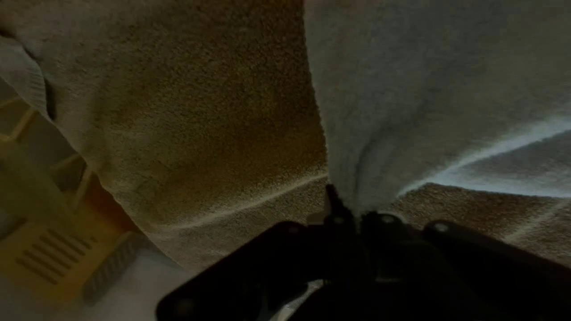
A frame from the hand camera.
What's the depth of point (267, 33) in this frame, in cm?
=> 22.5 cm
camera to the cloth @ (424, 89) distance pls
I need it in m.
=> 0.159 m
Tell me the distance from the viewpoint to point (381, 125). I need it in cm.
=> 16.1 cm
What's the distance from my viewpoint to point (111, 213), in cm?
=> 160.8 cm
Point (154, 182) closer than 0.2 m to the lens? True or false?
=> false
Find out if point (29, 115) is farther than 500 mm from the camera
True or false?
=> true
